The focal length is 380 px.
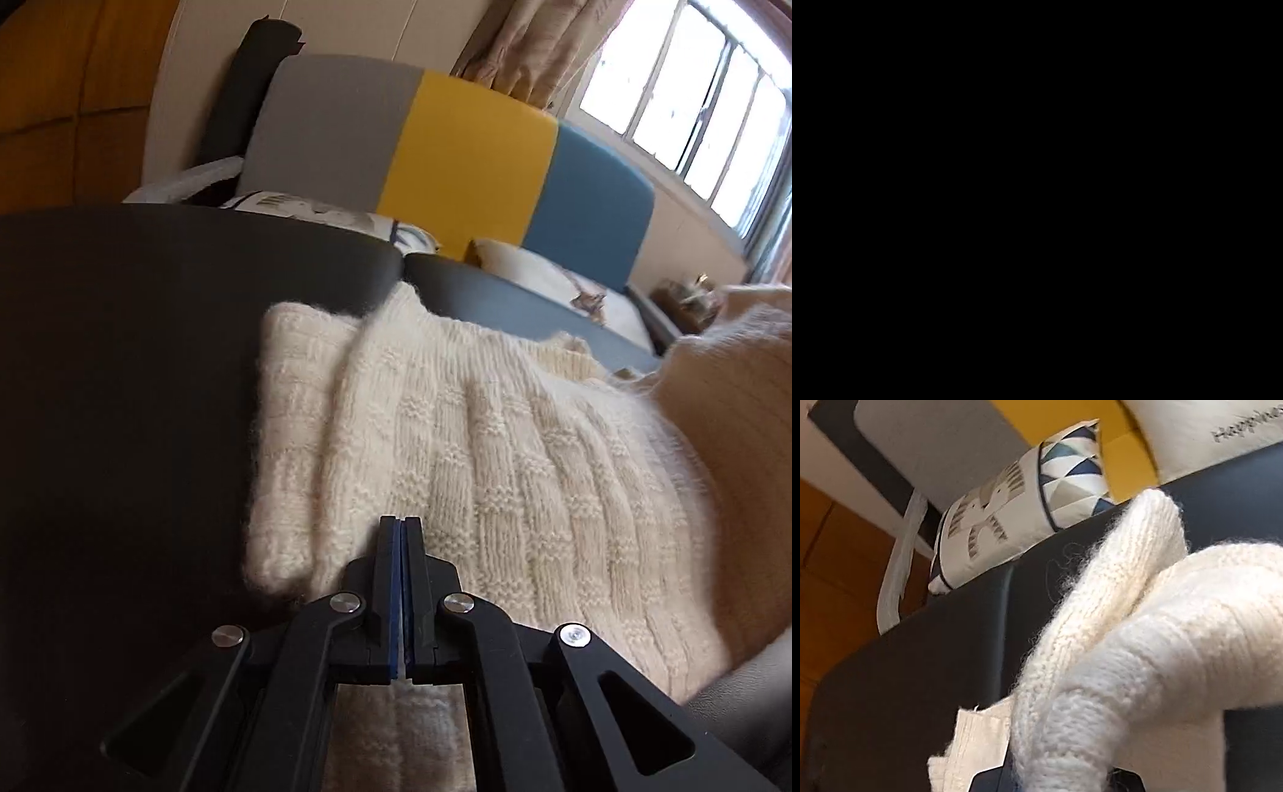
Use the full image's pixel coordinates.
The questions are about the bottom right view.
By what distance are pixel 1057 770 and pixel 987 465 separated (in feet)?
3.260

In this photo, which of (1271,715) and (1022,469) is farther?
(1022,469)

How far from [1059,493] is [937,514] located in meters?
0.565

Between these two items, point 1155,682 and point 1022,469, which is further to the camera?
point 1022,469

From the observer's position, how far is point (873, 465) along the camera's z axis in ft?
3.627

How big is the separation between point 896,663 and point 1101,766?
63.1cm

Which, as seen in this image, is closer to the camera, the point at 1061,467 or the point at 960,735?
the point at 960,735

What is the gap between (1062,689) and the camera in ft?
0.289

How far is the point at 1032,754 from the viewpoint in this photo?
0.271 ft

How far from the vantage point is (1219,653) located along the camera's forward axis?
0.085 m

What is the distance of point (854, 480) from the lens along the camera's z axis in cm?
136.8

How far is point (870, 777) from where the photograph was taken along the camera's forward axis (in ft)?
1.761

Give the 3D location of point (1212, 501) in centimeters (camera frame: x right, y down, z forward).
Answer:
(17.2, -10.0, 34.9)

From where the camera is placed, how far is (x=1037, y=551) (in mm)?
495

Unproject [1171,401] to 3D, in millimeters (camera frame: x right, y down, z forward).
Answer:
(230, -364, 597)

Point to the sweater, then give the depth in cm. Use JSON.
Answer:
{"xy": [1186, 634], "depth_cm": 8.4}

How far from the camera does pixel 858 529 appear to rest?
149.1 centimetres

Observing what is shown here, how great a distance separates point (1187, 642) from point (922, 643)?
0.566 m
